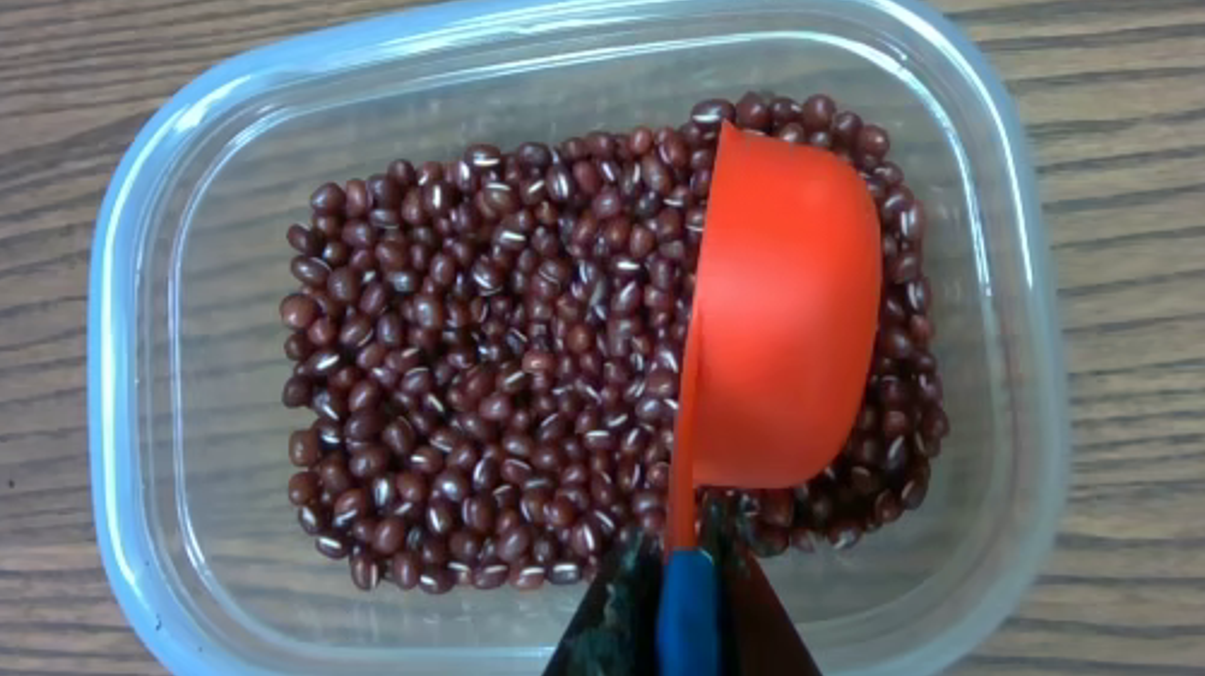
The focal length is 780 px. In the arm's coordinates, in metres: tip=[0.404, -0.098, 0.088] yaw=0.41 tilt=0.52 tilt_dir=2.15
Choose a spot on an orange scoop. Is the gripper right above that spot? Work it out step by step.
Orange scoop: at (746, 436)
Going straight down, the gripper lands at: (734, 501)
Error right in the picture ≈ 0.004 m
Error up in the picture ≈ 0.017 m
Picture right, in the arm's axes = (cos(yaw), sin(yaw)) = (cos(0.41), sin(0.41)) = (0.917, 0.399)
Picture up, in the arm's axes = (-sin(yaw), cos(yaw)) = (-0.399, 0.917)
Move = error right * picture right + error up * picture up = 0.004 * (0.917, 0.399) + 0.017 * (-0.399, 0.917) = (-0.003, 0.017) m
Goal = tip + move = (0.404, -0.098) + (-0.003, 0.017) = (0.401, -0.081) m
Length of the move = sqrt((-0.003)^2 + 0.017^2) = 0.017 m
Lined up (within 0.02 m)? 0.017 < 0.02, so yes
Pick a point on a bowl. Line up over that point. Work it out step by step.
Bowl: at (467, 66)
Going straight down, the gripper lands at: (734, 501)
Error right in the picture ≈ -0.046 m
Error up in the picture ≈ 0.079 m
Picture right, in the arm's axes = (cos(yaw), sin(yaw)) = (cos(0.41), sin(0.41)) = (0.917, 0.399)
Picture up, in the arm's axes = (-sin(yaw), cos(yaw)) = (-0.399, 0.917)
Move = error right * picture right + error up * picture up = -0.046 * (0.917, 0.399) + 0.079 * (-0.399, 0.917) = (-0.074, 0.054) m
Goal = tip + move = (0.404, -0.098) + (-0.074, 0.054) = (0.330, -0.044) m
Length of the move = sqrt((-0.074)^2 + 0.054^2) = 0.092 m
Lined up before moving (within 0.02 m)? 0.092 >= 0.02, so no
